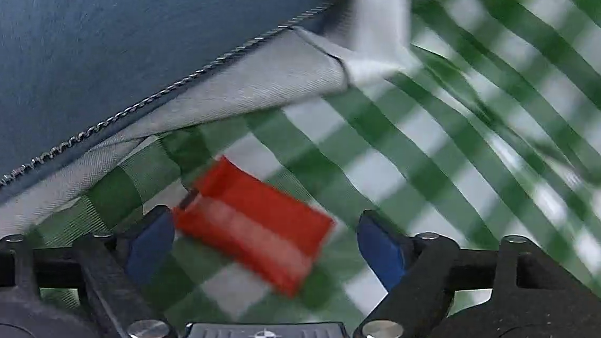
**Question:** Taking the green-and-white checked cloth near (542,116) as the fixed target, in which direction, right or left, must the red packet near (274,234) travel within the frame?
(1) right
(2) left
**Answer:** 1

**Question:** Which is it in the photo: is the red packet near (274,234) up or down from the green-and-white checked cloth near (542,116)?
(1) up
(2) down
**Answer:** 2

